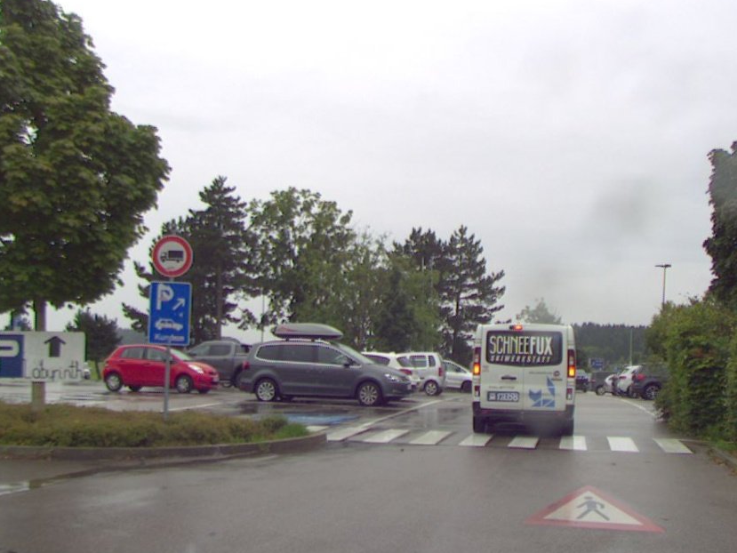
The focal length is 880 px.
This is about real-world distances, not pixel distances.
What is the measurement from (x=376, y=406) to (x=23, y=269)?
12.1 metres

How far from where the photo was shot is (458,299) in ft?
232

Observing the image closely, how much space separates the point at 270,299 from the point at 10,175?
197 feet

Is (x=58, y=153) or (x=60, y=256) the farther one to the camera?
(x=60, y=256)

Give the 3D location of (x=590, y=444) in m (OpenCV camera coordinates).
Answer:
(3.53, 2.57, 13.86)

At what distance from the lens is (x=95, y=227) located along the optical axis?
12.7 m

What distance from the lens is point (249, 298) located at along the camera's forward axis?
67.0m

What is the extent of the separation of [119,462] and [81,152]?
416 cm

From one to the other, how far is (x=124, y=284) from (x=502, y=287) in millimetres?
56655

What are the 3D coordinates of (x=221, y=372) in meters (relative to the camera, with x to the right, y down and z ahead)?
(-5.57, 3.55, 33.36)

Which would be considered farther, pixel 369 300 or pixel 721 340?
pixel 369 300

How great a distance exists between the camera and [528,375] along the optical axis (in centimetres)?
1538

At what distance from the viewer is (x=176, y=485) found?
29.6ft

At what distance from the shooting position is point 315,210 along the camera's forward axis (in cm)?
6673

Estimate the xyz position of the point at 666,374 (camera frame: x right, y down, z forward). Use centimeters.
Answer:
(698, 222, 2056)

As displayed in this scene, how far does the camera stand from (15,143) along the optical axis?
470 inches

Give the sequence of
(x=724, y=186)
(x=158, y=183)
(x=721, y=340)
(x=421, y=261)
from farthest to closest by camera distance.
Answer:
(x=421, y=261) > (x=724, y=186) > (x=721, y=340) > (x=158, y=183)

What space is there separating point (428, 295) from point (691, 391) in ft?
147

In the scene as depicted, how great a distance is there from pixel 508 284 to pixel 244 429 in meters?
57.3

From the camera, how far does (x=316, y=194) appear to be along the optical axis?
6830 cm

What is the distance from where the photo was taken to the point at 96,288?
1348cm

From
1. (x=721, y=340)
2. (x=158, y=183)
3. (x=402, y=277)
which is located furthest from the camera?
(x=402, y=277)
